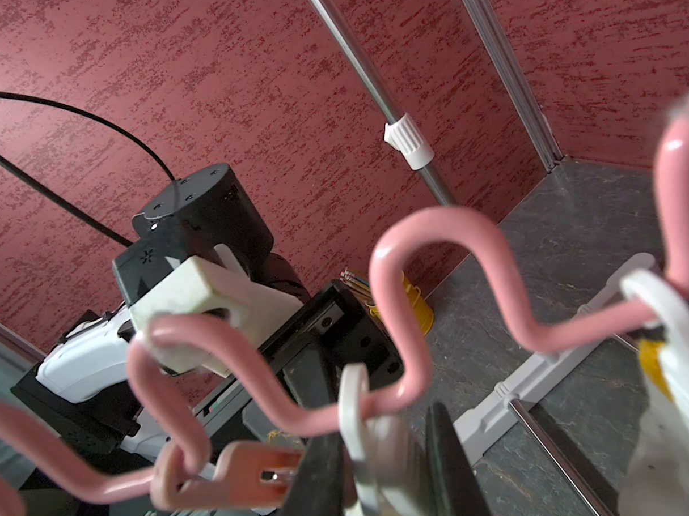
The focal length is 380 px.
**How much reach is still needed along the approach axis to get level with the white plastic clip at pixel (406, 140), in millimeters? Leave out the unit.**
308

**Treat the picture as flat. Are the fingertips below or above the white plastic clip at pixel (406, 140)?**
below

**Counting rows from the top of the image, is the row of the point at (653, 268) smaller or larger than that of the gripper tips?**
smaller

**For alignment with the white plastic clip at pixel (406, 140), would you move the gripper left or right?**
right

